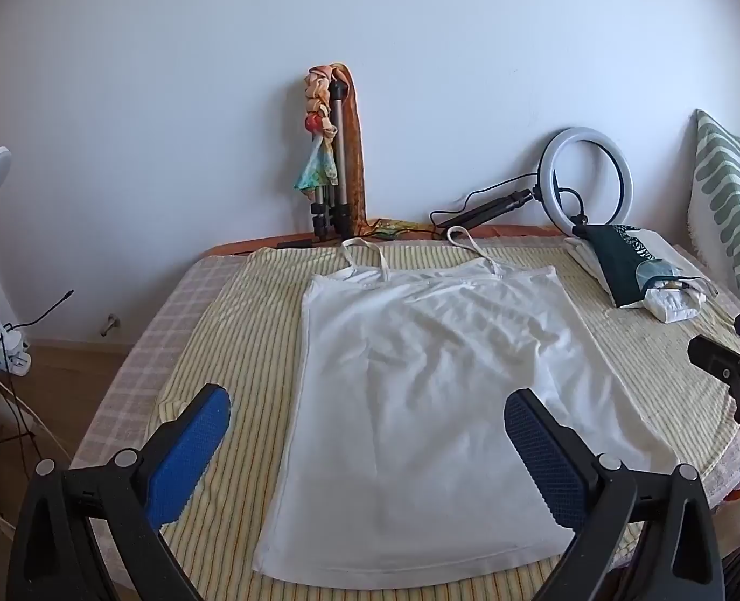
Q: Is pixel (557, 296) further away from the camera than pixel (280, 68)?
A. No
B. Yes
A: A. No
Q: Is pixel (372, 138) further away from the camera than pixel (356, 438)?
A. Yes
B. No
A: A. Yes
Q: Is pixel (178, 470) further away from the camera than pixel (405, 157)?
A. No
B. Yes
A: A. No
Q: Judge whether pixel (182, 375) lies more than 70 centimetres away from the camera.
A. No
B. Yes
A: A. No
